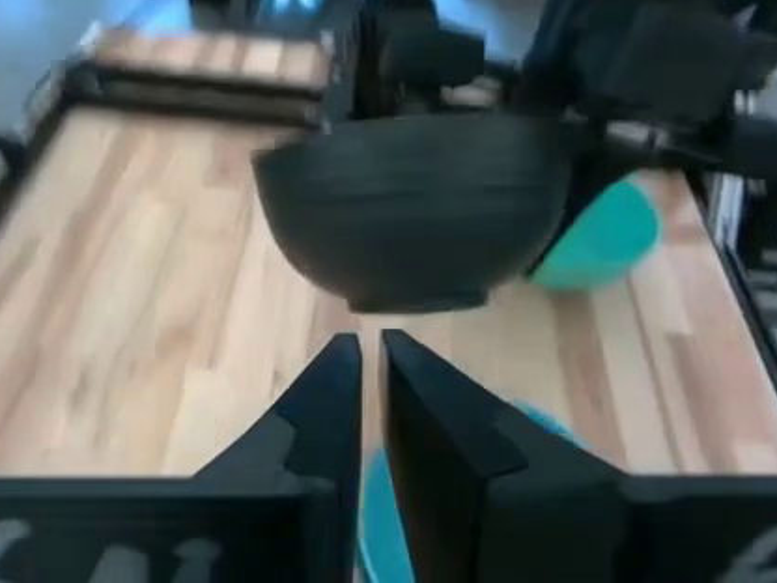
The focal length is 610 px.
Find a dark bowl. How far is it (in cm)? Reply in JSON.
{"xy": [413, 200], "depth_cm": 19.9}
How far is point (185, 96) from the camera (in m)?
0.729
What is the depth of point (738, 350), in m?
0.533
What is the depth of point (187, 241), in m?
0.591
